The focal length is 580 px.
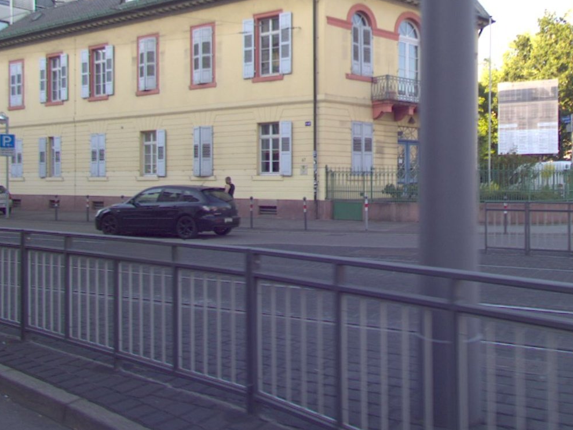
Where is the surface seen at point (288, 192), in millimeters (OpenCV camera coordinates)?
(115, -828, 22114)

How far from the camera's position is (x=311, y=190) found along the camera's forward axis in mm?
21443

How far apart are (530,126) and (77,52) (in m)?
34.7

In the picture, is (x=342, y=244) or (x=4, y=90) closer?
(x=342, y=244)

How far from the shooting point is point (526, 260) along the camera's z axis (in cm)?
958

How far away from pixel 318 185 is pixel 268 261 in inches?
440

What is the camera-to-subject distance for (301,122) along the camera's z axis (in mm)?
21559

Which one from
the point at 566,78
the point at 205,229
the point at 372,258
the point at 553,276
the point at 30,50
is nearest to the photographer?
the point at 553,276

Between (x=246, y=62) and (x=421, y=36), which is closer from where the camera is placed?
(x=421, y=36)

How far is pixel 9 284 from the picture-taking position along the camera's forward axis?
8.71m

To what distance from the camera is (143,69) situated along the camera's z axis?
26.6m

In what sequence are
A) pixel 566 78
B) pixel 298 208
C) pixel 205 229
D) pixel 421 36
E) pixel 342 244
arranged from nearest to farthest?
pixel 421 36 < pixel 342 244 < pixel 205 229 < pixel 298 208 < pixel 566 78

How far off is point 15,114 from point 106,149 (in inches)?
313

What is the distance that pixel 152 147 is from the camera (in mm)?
27079

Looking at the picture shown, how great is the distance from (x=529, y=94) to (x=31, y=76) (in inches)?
1439

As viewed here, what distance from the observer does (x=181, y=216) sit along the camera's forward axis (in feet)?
51.7

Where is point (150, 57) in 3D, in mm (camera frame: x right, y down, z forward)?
(-5993, -6879, 26432)

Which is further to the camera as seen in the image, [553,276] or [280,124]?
[280,124]

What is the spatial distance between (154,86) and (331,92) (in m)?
9.25

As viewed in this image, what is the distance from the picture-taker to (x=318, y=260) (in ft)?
33.9

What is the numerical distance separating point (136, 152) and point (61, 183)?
5.93 m

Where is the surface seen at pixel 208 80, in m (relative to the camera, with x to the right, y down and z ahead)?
(-3.18, -5.42, 24.31)

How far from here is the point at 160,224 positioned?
1603 cm
